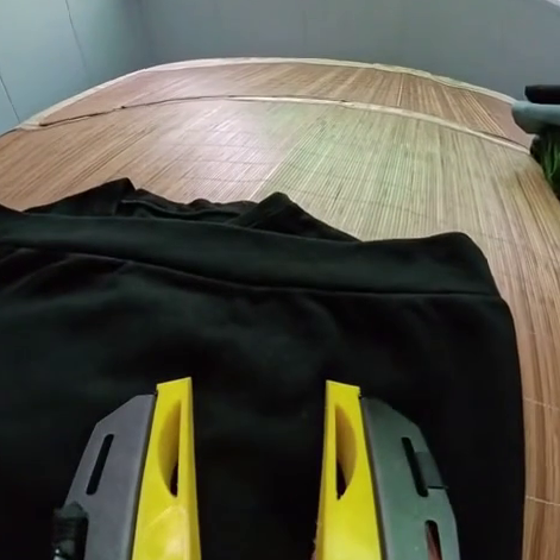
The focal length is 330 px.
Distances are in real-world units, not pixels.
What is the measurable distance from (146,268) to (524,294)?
303 mm

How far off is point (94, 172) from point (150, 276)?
0.348 meters

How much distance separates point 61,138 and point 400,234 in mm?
776

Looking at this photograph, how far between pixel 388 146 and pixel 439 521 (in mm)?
497

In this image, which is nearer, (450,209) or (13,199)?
(450,209)

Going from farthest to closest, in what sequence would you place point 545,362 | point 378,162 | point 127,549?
1. point 378,162
2. point 545,362
3. point 127,549

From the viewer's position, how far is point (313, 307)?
0.639 feet

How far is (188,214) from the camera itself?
1.015 ft

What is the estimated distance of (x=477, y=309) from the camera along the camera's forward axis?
0.179 m

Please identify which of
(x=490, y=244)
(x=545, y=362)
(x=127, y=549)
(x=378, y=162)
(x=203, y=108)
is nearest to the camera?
(x=127, y=549)

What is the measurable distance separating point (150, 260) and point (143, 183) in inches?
8.52

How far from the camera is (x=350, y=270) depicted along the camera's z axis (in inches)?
8.55

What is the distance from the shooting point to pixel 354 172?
0.398m

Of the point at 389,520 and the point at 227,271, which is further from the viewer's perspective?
the point at 227,271

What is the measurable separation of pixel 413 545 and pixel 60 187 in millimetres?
569

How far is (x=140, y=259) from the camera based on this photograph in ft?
0.770

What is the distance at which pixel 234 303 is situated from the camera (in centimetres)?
20.1

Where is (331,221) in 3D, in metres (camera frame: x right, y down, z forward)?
(0.047, -0.055, 0.315)

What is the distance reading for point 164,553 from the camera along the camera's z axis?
0.157 ft

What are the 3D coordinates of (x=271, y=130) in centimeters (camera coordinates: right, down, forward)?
(-1.0, -23.7, 51.7)

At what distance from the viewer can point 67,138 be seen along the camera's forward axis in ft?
2.172

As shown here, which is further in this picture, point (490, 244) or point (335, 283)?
point (490, 244)

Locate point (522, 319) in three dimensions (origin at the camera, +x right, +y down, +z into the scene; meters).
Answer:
(0.192, 0.016, 0.228)
